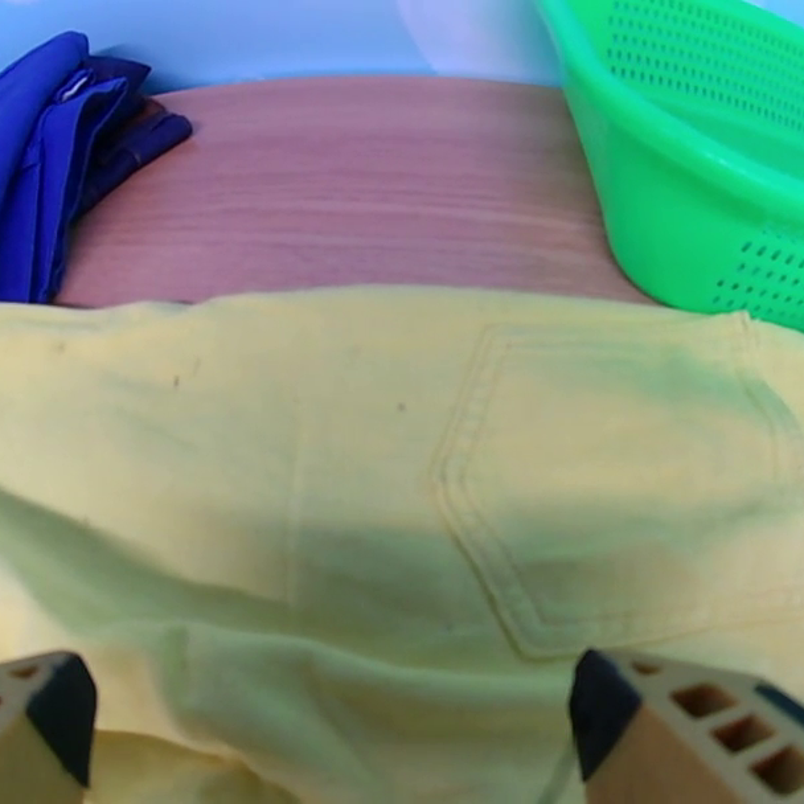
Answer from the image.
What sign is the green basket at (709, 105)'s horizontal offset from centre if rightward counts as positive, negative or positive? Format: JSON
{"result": "positive"}
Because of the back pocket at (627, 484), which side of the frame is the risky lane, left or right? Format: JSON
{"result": "right"}
